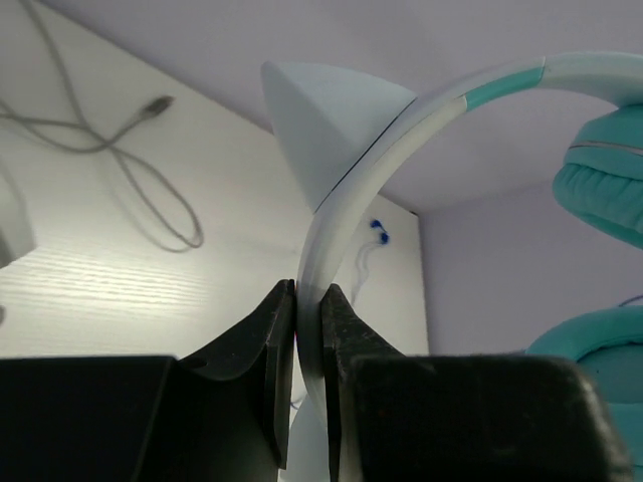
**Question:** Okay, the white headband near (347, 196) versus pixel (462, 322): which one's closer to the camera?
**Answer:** the white headband near (347, 196)

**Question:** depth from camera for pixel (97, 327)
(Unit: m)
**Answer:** 0.393 m

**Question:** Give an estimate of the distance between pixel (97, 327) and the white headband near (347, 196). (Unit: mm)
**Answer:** 376 mm

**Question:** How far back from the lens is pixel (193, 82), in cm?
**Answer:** 53.9 cm

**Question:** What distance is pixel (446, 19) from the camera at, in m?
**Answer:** 0.443 m

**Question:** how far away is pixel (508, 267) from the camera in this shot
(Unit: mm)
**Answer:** 865 mm

